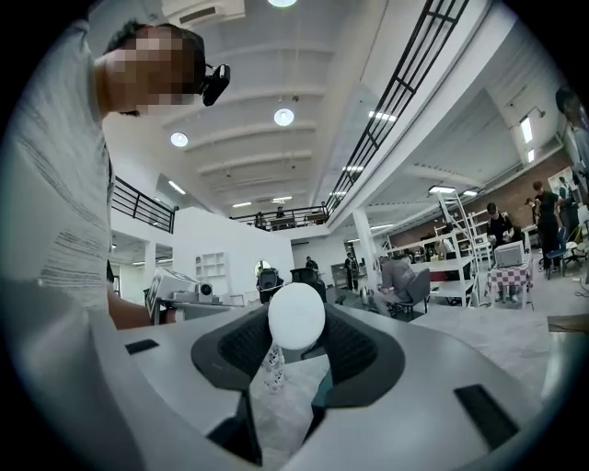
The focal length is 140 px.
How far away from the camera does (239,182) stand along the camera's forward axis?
5.814m

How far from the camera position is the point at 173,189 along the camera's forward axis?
12.864 feet

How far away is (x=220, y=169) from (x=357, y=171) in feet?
16.887

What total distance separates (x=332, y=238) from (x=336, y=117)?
440.2 centimetres

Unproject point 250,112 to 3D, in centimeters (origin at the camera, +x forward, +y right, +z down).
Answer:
(325.9, -142.2, -374.2)

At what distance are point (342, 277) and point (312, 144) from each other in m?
5.358

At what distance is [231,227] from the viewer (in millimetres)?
3863

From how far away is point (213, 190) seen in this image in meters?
5.592

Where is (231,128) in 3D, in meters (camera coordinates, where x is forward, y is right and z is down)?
(3.595, -2.159, -3.516)

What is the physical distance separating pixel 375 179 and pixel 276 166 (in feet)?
13.961

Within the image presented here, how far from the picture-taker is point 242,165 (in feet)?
16.295

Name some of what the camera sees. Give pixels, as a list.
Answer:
- bottle [273, 367]

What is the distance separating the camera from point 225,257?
11.677 ft

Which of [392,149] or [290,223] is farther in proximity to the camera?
[290,223]

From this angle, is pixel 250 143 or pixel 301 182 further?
pixel 301 182

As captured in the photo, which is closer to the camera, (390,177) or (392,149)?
(392,149)

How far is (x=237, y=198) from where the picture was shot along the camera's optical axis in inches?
234.84

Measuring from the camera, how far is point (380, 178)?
2.320 meters
